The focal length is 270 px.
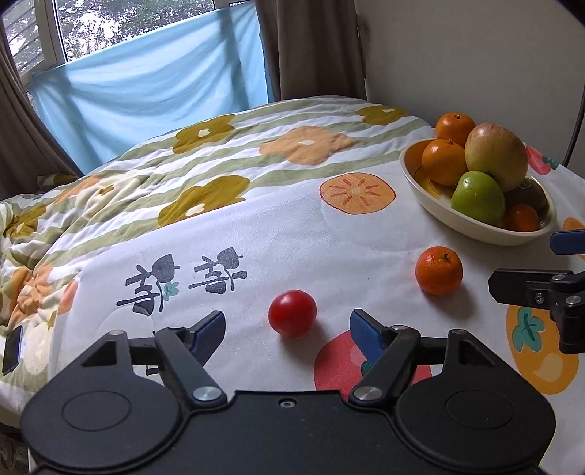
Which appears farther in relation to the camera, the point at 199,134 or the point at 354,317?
the point at 199,134

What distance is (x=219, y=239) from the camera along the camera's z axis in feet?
0.872

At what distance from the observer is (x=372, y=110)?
96.9cm

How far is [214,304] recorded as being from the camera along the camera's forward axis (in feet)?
0.693

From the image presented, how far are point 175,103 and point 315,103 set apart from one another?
759 mm

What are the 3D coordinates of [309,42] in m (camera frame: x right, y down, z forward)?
(0.111, -1.081, 1.081)

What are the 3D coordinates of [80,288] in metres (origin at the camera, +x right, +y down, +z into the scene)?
(-0.234, 0.039, 0.240)

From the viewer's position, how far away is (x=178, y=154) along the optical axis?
92.3cm

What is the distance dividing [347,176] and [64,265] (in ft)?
2.522

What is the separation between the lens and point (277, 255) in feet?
0.789

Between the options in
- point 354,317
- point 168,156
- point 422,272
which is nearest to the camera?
point 354,317

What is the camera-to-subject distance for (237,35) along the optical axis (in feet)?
3.571

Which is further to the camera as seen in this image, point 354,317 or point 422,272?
point 422,272

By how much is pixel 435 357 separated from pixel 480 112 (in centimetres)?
106.6

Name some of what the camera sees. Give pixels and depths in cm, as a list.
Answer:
- printed cloth (278, 234): 26.0 cm
- small red tomato (291, 312): 17.2 cm

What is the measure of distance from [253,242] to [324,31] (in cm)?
142.1

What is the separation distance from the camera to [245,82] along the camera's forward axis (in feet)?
4.240

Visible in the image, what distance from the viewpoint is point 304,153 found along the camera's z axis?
75.6 centimetres
